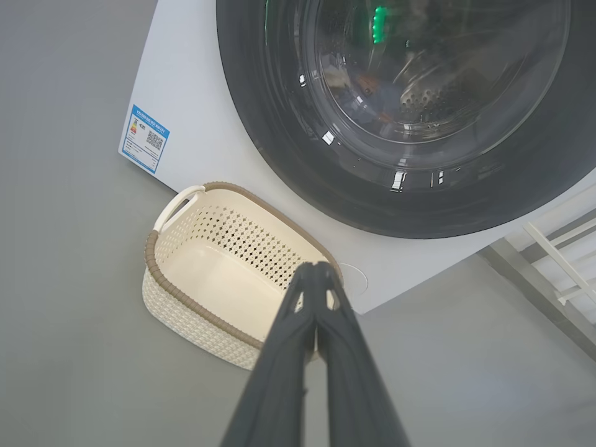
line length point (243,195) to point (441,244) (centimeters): 33.8
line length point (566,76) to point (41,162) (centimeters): 72.0
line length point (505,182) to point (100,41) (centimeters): 83.8
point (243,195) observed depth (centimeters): 51.5
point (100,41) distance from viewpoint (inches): 26.5
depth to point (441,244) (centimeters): 48.3
